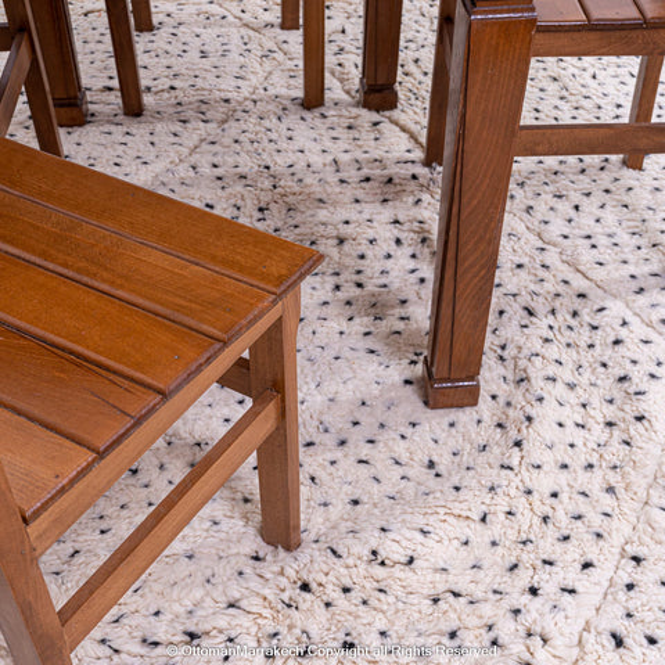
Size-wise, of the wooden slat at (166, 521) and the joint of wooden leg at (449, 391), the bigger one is the wooden slat.
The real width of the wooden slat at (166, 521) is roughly 0.04m.
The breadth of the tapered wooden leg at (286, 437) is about 0.05m.
